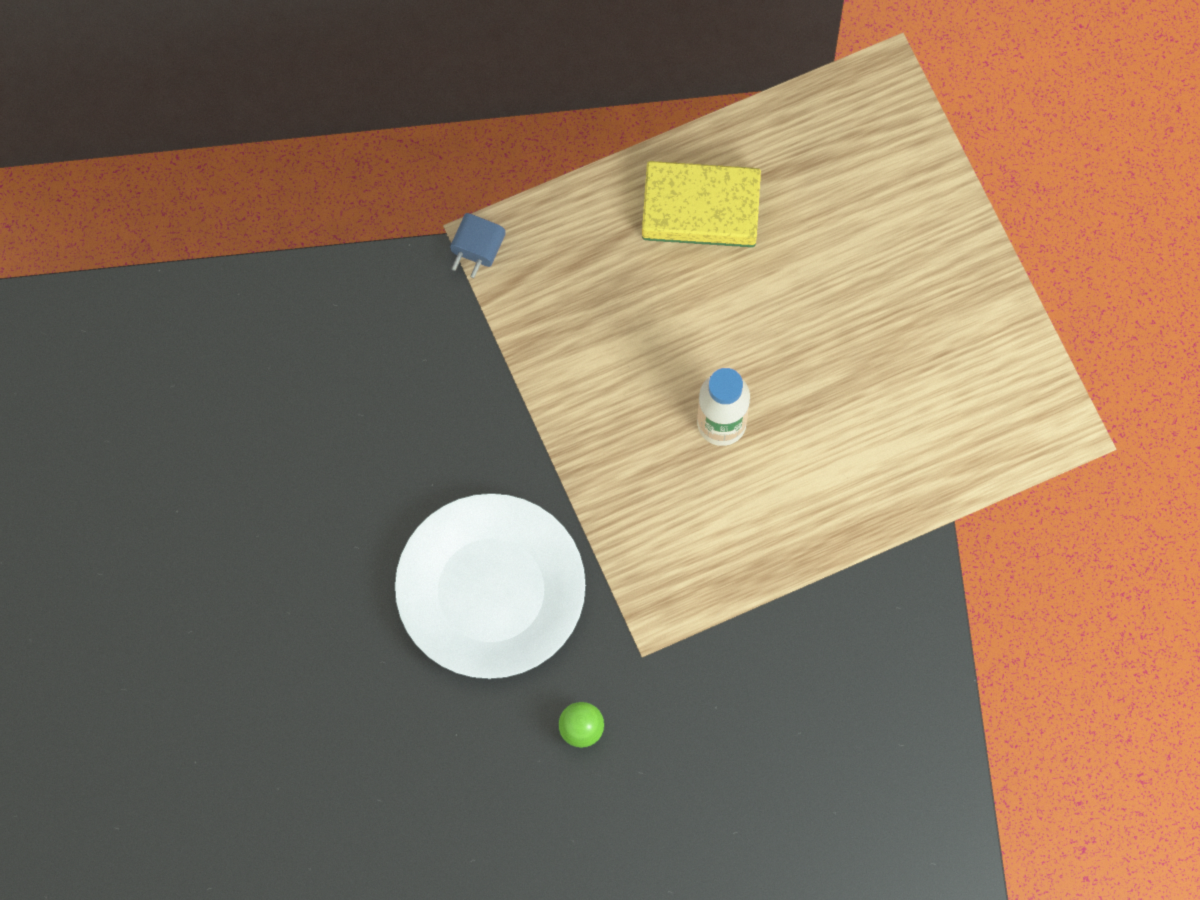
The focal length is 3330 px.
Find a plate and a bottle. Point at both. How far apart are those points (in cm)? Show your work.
Plate: pixel (490, 586), depth ≈ 298.5 cm
Bottle: pixel (723, 407), depth ≈ 293.3 cm
Gap across the image ≈ 26.1 cm
Depth gap = 298.5 − 293.3 = 5.2 cm
Straight-line distance = √(gap across the image² + depth gap²) = √(26.1² + 5.2²) = 26.6 cm
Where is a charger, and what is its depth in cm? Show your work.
Position in the image: (477, 241)
Edges: (454, 238), (495, 256)
Span in the image = √((495 − 454)² + (256 − 238)²) = 45 px
Physical span ≈ 4.1 cm
Depth = focal length × physical span / span in the image = 3330 × 4.1 / 45 = 303.4 cm
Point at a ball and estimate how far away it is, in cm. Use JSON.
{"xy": [581, 724], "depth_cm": 291.3}
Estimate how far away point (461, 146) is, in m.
3.75
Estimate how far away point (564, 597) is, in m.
2.97
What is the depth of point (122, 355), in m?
3.05
